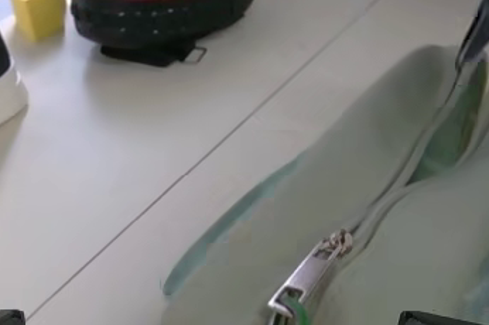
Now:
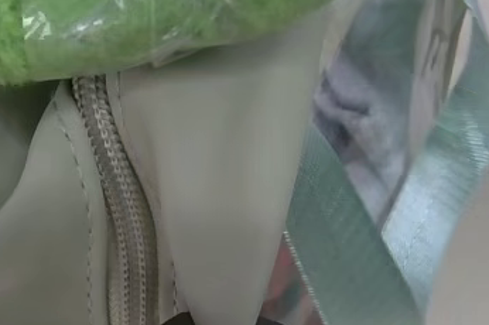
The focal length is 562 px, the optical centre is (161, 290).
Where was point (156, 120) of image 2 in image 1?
[367, 315]
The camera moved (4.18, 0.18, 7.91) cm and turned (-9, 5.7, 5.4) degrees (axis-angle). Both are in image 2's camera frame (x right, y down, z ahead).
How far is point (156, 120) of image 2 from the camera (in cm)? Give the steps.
Same point in image 1: (367, 315)
Lens distortion: small
Corrected for the turn = (367, 315) rotated by (9, -5.7, -5.4) degrees = (304, 211)
Disparity in x = 304 - 156 = 148 px
Pixels from centre = 304 - 161 = 143 px
Depth = (focal length * move right - pixels from centre * move ahead) / disparity = (562 * 4.18 - 143 * 7.91) / 148 = (2349.16 - 1131.13) / 148 = 1218.03 / 148 = 8.2 cm
